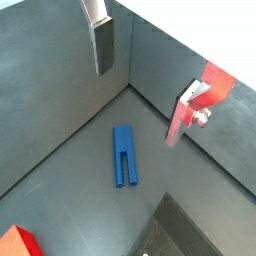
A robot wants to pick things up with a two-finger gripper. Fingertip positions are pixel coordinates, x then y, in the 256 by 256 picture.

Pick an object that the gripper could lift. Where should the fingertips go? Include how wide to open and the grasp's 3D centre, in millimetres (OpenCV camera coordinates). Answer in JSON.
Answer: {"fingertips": [[108, 157], [138, 153]], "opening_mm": 61, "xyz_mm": [-2, 41, 321]}

